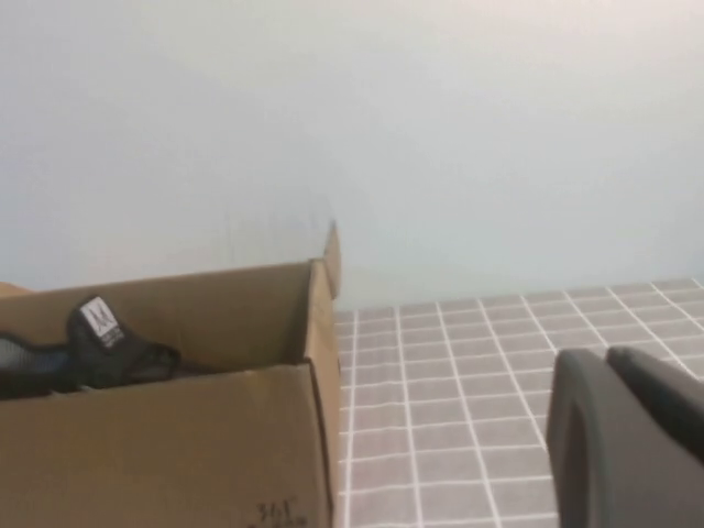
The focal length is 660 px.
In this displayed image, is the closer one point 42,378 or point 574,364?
point 574,364

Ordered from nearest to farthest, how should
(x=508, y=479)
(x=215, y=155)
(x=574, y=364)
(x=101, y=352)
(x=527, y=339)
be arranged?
(x=574, y=364) → (x=508, y=479) → (x=101, y=352) → (x=527, y=339) → (x=215, y=155)

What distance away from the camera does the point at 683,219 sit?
0.75 metres

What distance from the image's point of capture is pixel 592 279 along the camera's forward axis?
78.3cm

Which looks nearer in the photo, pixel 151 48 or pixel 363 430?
pixel 363 430

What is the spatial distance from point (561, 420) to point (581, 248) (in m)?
0.70

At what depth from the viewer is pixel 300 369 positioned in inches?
14.97

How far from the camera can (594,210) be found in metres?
0.76

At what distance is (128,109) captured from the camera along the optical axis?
2.430ft

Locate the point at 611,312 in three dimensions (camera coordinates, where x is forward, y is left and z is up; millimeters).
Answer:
(714, -287, -44)

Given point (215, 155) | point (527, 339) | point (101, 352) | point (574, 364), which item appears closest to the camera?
point (574, 364)

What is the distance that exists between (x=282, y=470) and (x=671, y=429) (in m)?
0.35

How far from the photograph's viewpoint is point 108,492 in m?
0.40

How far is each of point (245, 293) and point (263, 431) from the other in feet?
0.66

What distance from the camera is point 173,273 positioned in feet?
2.64

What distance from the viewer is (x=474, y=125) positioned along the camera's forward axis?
0.73m

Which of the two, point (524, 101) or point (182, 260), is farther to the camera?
point (182, 260)

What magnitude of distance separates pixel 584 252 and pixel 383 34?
337 mm

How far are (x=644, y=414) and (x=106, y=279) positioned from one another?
2.624 feet

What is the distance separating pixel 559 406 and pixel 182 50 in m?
0.69

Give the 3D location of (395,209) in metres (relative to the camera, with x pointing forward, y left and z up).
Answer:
(0.765, -0.060, 0.073)

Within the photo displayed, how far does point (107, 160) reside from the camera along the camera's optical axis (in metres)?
0.76

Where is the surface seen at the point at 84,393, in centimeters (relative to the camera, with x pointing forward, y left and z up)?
(38.0, 14.8, -6.9)
